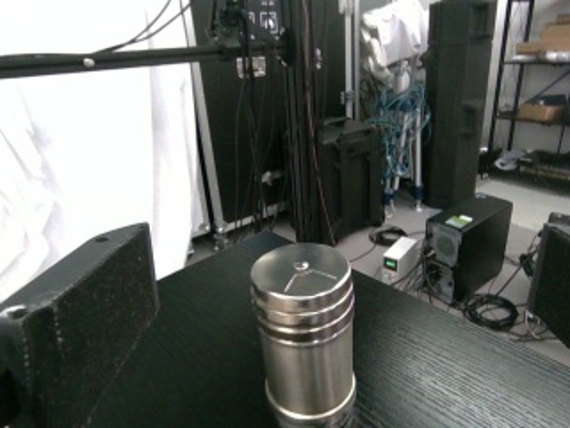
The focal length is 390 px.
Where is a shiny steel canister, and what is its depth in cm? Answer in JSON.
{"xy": [301, 284], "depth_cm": 14.6}
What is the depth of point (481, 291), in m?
1.71
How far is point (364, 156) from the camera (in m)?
2.04
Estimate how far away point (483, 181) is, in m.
2.89
